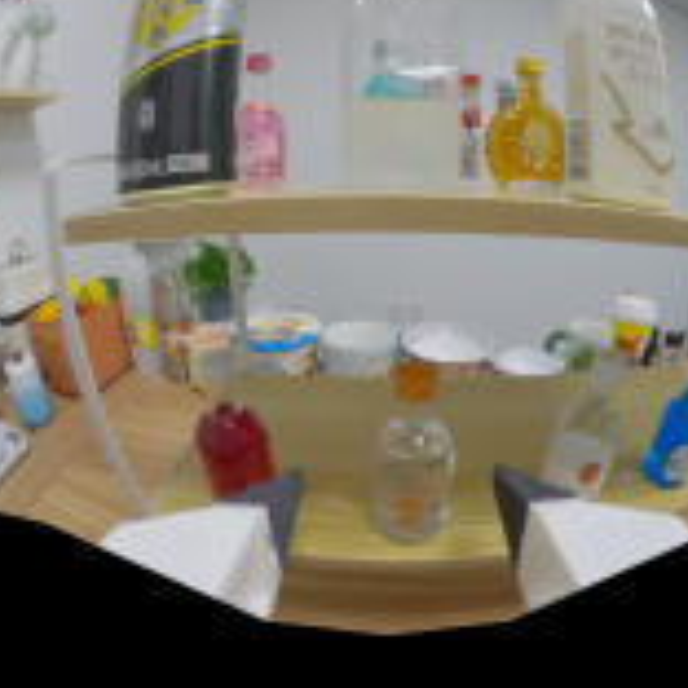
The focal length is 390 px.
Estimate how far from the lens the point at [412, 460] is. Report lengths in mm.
About 159 millimeters from the camera.
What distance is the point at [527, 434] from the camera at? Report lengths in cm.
Approximately 25.8 centimeters.
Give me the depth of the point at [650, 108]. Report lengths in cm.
8.9 centimeters from the camera.
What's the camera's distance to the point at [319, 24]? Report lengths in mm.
Around 1477 millimeters.
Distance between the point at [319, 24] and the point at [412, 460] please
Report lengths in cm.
214.2 centimeters
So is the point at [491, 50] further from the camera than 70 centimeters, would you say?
Yes
